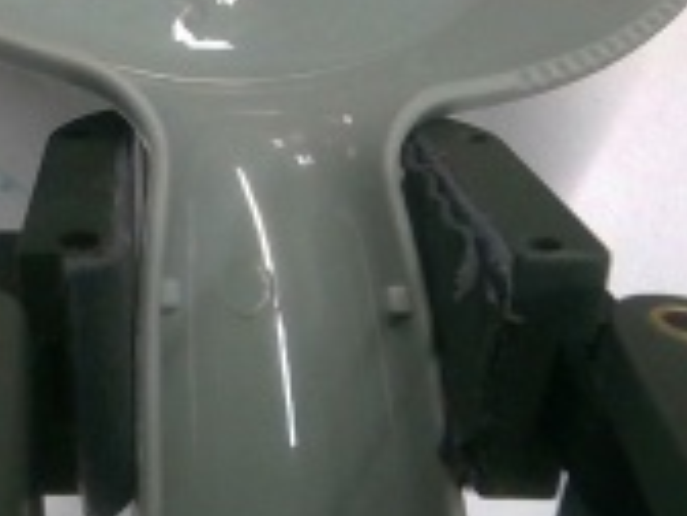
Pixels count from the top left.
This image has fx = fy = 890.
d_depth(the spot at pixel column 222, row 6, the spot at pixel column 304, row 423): 44 millimetres
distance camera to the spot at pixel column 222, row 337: 87 millimetres
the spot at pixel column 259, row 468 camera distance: 81 millimetres
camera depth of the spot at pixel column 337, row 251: 94 millimetres
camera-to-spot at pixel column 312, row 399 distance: 86 millimetres
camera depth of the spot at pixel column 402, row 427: 86 millimetres
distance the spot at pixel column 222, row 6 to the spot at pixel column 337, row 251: 52 millimetres
